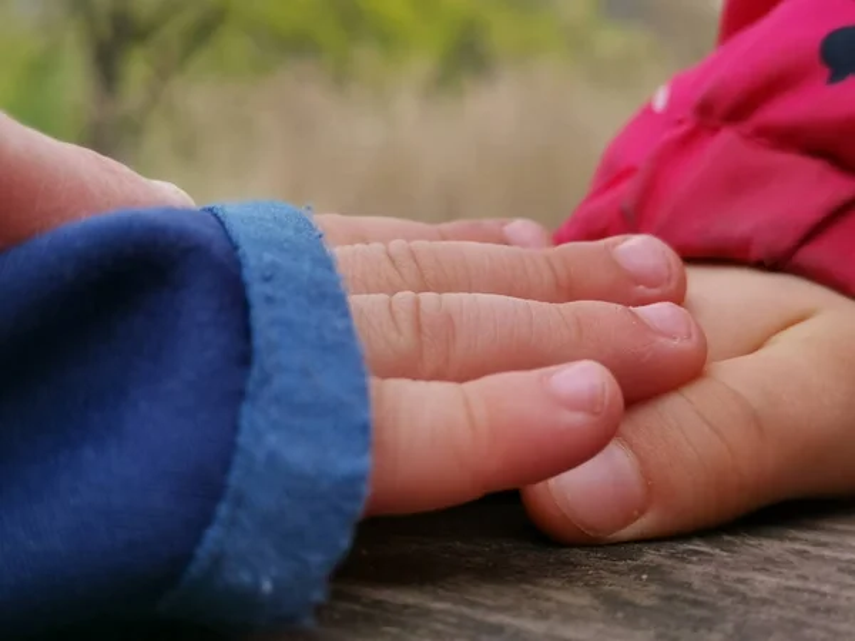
Query: What's the distance from my viewpoint to the blue jacket cuff? Give it in cm. Don't use digits.
Result: nineteen centimetres
